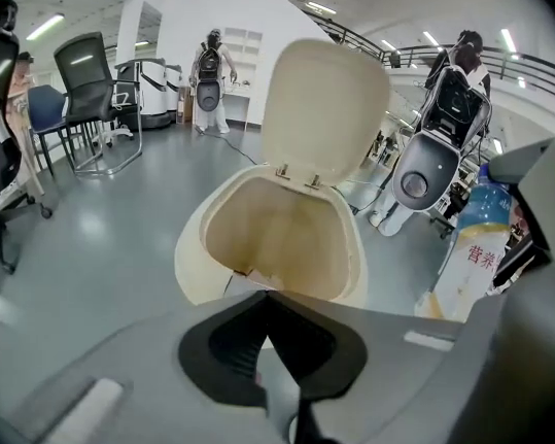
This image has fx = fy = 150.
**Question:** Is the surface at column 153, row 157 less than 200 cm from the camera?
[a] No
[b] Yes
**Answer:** [b] Yes

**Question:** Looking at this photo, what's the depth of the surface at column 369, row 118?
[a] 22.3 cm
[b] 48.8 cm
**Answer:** [a] 22.3 cm

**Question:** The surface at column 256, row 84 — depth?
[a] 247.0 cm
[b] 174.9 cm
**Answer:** [a] 247.0 cm

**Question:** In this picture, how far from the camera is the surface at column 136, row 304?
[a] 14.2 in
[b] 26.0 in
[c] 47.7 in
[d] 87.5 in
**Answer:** [a] 14.2 in

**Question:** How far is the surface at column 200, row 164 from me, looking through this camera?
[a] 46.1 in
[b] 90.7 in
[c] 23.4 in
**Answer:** [a] 46.1 in

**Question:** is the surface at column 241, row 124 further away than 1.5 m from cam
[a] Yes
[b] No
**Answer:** [a] Yes

